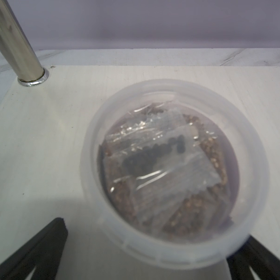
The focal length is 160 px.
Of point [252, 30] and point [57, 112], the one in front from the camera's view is point [57, 112].
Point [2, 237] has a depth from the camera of 3.9 in.
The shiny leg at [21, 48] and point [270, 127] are 9.5 in apart.
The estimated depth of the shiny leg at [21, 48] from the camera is 5.7 in.
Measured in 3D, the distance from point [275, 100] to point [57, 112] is 8.8 in.
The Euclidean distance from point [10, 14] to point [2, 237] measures 6.1 in.
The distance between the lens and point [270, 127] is 5.7 in.
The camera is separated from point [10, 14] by 5.1 in.
